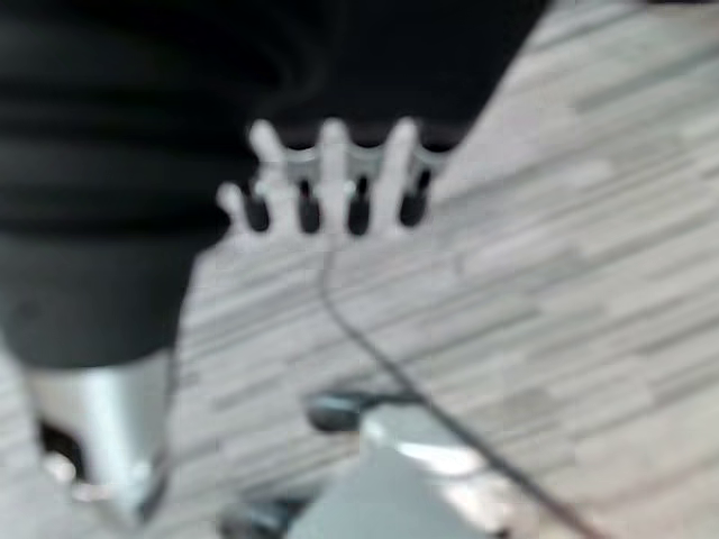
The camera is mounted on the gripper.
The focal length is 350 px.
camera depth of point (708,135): 62 centimeters
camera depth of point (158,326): 17 centimeters
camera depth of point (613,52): 65 centimeters
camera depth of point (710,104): 63 centimeters
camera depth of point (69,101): 7 centimeters
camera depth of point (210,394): 67 centimeters
